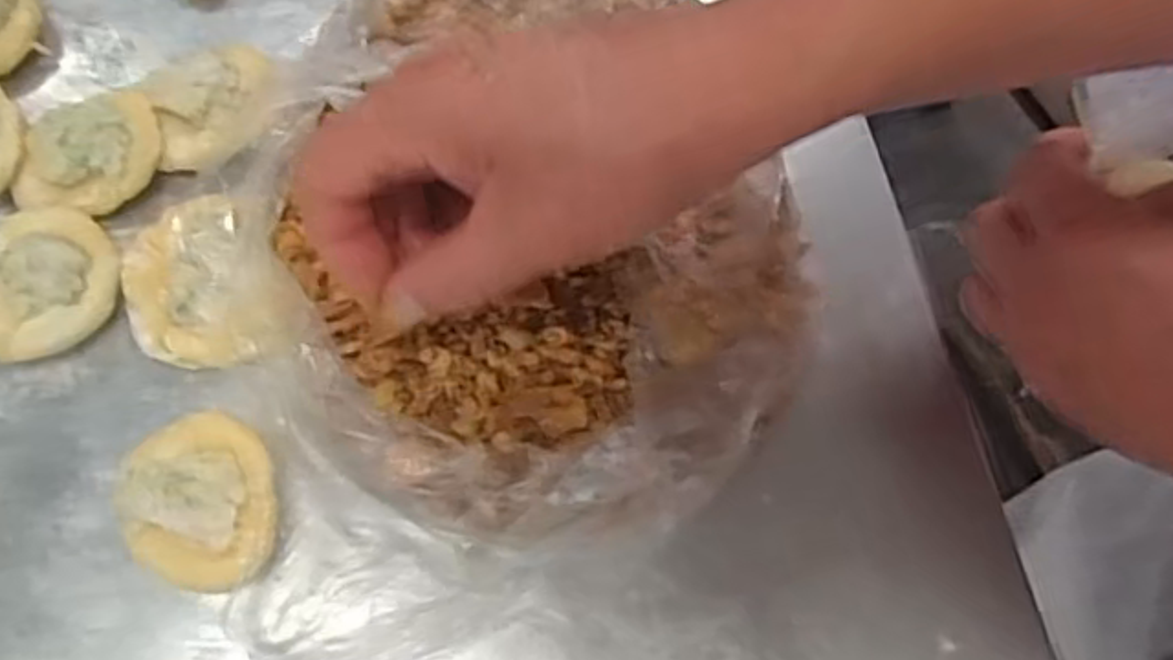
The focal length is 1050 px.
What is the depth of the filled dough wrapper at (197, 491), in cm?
36.2
